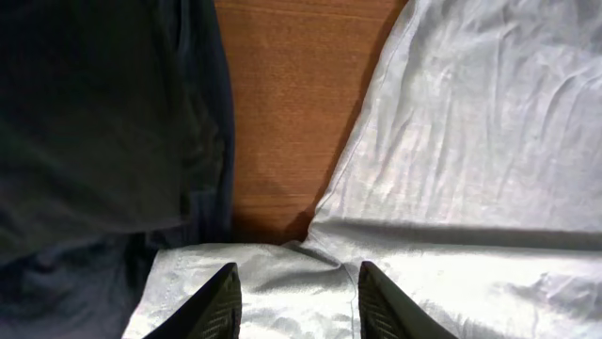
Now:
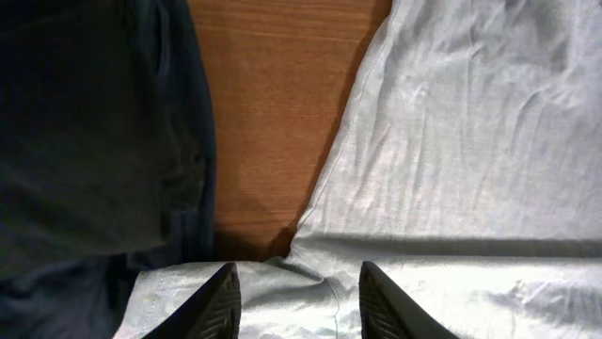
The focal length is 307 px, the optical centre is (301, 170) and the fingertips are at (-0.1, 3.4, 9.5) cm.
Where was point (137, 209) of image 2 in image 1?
[157, 189]
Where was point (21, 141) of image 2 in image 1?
[43, 118]
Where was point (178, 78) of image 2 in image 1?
[196, 56]
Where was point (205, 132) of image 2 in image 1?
[223, 111]
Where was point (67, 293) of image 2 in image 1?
[88, 268]
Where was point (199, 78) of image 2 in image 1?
[219, 57]
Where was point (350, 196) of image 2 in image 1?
[370, 182]
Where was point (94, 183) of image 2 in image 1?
[114, 161]
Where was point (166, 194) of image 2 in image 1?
[185, 174]
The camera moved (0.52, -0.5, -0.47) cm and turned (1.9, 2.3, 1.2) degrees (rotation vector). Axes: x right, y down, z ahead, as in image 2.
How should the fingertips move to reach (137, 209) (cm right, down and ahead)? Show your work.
Match in image 1: (157, 189)
Lens distortion: small
Without the rotation = (157, 189) rotated by (-1.9, -2.3, -1.2) degrees = (142, 203)
Disparity in y = 203 - 209 = -6 px, too small to triangulate
Estimated depth ≈ 17.6 cm
Right of the camera = (x - centre x) · depth / focal length = (137 - 301) · 17.6 / 307 = -9.4 cm
Down from the camera = (y - centre y) · depth / focal length = (209 - 170) · 17.6 / 307 = 2.2 cm
From the fingertips = (right, down, depth) - fingertips = (-9.4, 2.2, 17.6) - (-0.1, 3.4, 9.5) = (-9.3, -1.2, 8.1) cm
Between the fingers? no
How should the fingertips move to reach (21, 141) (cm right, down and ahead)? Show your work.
Match in image 1: (43, 118)
Lens distortion: small
Without the rotation = (43, 118) rotated by (-1.9, -2.3, -1.2) degrees = (22, 132)
Disparity in y = 132 - 141 = -9 px, too small to triangulate
Estimated depth ≈ 16.5 cm
Right of the camera ≈ -15.3 cm
Down from the camera ≈ -1.6 cm
From the fingertips = (right, down, depth) - fingertips = (-15.3, -1.6, 16.5) - (-0.1, 3.4, 9.5) = (-15.2, -5.0, 7.0) cm
Between the fingers? no
